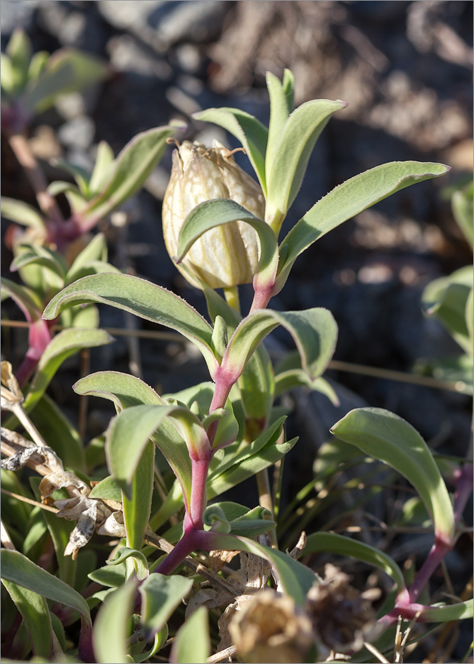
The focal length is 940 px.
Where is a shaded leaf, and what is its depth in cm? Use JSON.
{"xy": [354, 552], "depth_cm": 10.8}
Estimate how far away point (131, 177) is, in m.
0.137
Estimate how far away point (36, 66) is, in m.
0.161
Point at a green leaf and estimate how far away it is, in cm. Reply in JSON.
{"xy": [139, 305], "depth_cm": 9.4}
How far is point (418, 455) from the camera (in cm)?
10.4
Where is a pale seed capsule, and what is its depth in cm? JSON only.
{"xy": [221, 242], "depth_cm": 10.1}
